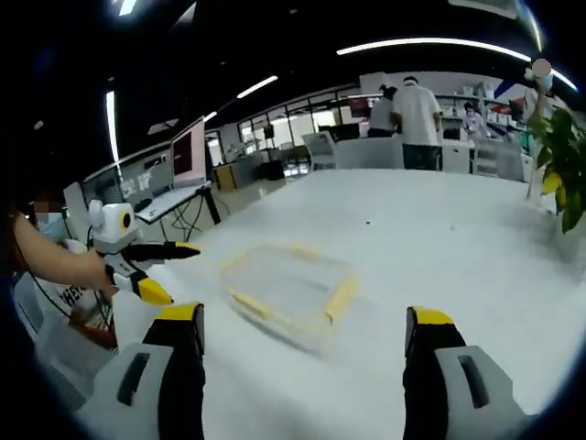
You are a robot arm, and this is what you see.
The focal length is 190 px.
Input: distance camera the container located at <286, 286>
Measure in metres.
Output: Approx. 0.316 m
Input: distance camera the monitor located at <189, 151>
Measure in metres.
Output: Approx. 0.645 m
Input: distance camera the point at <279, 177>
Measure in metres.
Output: Approx. 4.797 m
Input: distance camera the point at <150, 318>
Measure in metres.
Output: Approx. 0.268 m
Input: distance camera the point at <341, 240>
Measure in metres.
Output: Approx. 0.407 m
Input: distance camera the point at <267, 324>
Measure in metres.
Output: Approx. 0.246 m
